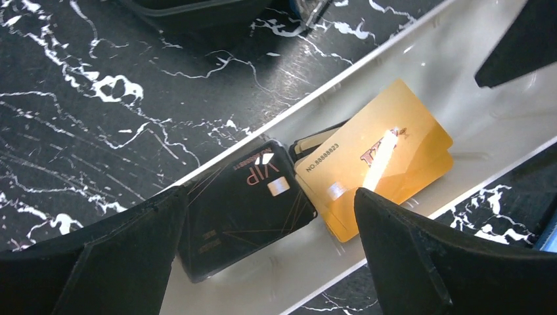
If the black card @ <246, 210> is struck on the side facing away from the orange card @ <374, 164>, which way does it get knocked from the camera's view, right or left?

Right

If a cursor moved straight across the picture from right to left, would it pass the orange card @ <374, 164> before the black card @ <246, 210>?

Yes

